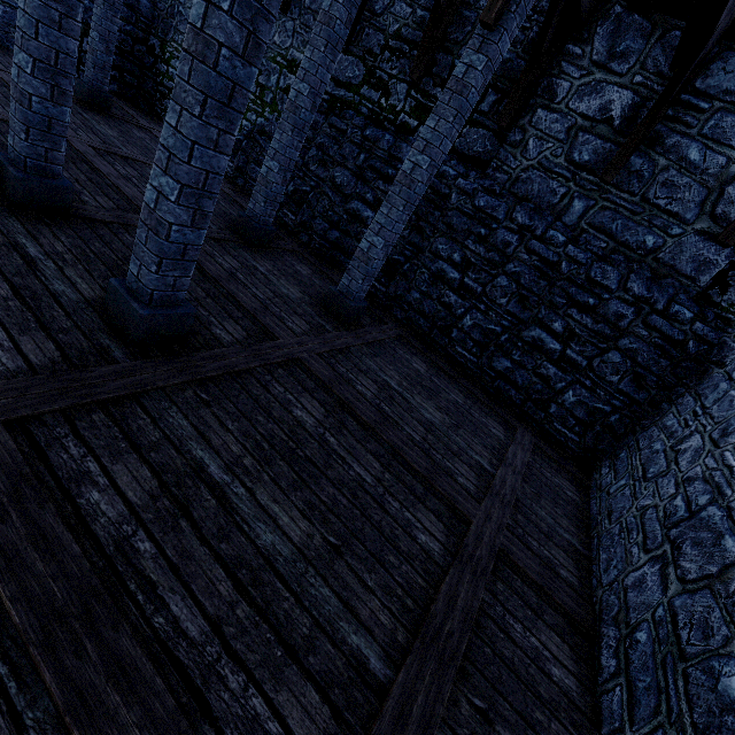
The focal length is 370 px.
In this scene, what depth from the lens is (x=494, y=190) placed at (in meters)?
6.80

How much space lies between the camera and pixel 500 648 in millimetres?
2727

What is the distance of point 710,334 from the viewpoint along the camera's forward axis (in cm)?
553

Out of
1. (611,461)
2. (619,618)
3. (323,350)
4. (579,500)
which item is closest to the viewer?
(619,618)

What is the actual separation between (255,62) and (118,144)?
7.08 m

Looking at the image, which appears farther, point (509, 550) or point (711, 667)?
point (509, 550)

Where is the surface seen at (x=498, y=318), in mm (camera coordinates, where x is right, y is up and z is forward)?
(2421, 899, 6766)

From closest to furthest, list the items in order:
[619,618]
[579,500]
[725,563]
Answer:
[725,563] < [619,618] < [579,500]

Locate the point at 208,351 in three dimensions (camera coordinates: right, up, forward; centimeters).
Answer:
(-159, 15, 367)

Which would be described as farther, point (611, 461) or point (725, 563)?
point (611, 461)

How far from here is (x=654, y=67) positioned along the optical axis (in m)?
5.52

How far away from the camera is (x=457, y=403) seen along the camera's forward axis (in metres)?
5.88

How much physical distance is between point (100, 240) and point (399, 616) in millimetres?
4994

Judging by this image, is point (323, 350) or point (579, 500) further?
point (579, 500)

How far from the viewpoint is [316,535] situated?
269 cm

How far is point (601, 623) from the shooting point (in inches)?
133

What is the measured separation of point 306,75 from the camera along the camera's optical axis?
569 centimetres

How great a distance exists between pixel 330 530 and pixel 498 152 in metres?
7.05

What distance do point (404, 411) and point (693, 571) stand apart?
3.01m

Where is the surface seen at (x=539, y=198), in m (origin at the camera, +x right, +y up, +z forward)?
(3.05, 3.01, 6.54)

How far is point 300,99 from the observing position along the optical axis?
19.1 ft

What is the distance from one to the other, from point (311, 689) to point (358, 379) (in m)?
3.32

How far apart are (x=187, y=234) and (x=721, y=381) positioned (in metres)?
6.51
